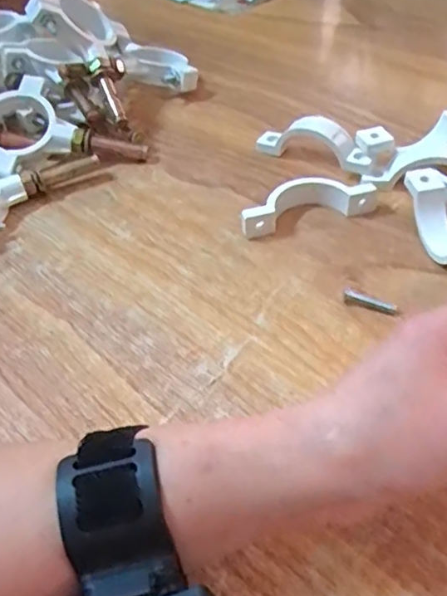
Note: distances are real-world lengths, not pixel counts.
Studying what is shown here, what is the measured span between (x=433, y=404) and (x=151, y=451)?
100 millimetres

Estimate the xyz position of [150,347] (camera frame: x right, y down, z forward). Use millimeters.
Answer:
(-40, 27, 336)

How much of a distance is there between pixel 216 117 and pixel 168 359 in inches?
9.81

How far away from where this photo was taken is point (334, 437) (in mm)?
210

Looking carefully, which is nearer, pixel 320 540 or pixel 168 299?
pixel 320 540

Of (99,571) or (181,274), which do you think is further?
(181,274)

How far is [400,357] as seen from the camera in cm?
22.7

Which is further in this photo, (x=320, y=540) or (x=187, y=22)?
(x=187, y=22)

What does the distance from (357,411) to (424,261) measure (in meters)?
0.19

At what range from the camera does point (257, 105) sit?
511mm

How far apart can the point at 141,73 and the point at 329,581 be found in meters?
0.41

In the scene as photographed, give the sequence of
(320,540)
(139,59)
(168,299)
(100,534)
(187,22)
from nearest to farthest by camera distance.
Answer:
(100,534)
(320,540)
(168,299)
(139,59)
(187,22)

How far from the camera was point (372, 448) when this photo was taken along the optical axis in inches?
8.14

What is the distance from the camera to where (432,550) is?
254 mm

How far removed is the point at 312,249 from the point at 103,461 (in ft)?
0.69

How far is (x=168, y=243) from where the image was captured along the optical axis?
39.3cm

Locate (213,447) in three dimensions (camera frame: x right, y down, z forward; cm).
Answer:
(-0.3, 5.2, 21.7)

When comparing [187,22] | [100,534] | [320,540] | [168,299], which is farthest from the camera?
[187,22]

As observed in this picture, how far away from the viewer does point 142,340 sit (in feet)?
1.11

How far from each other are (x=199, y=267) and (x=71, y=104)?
0.696ft

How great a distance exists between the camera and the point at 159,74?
50.9 cm

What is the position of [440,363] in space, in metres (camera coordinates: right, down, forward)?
(0.078, 0.023, 0.224)

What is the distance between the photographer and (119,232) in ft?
1.33
